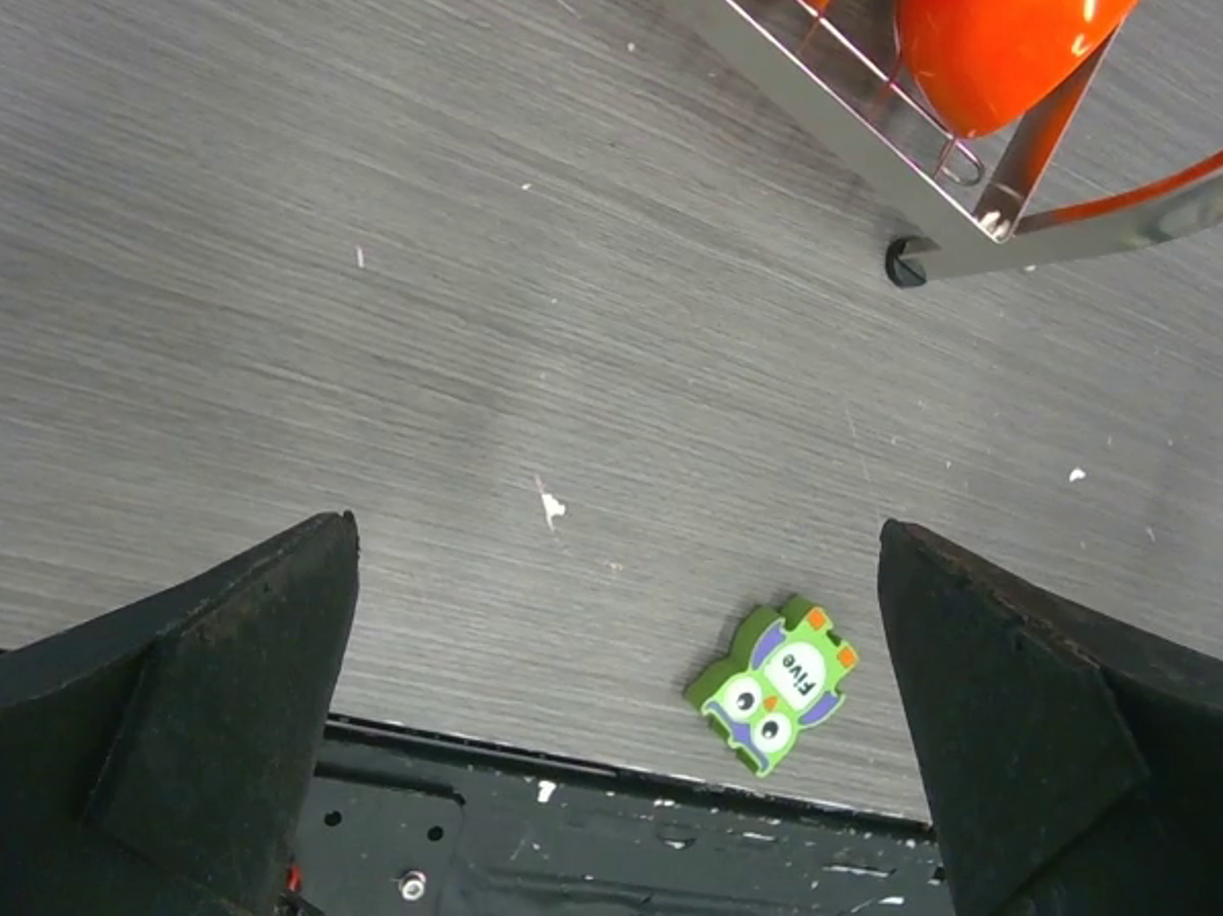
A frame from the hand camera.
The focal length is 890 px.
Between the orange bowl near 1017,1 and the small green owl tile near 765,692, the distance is 277 mm.
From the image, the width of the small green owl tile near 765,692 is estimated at 67 mm.
